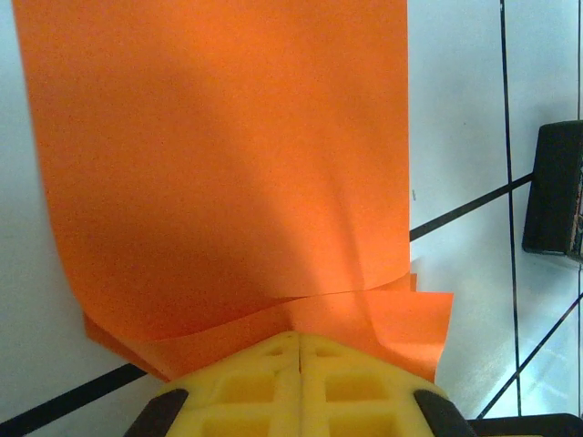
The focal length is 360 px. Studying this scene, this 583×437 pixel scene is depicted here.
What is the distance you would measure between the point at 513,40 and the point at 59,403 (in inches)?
8.10

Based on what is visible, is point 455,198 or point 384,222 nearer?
point 384,222

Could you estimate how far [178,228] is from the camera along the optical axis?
75 mm

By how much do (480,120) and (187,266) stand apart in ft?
0.436

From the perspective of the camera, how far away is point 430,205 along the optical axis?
0.130 meters

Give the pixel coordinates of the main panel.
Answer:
(228,156)

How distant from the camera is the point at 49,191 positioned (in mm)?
61

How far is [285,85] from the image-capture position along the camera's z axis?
8.8 centimetres

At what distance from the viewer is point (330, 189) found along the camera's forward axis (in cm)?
10.0

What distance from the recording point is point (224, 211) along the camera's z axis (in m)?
0.081

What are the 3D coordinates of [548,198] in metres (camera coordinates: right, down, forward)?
(0.129, -0.011, 0.177)

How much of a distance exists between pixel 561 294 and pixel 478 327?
10.8 centimetres

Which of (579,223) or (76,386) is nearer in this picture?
(76,386)

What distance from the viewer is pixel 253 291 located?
87 millimetres

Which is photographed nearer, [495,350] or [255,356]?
[255,356]

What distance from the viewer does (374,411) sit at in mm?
58

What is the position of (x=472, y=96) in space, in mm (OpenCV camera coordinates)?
(73, -49, 143)

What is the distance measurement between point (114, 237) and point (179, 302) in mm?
19
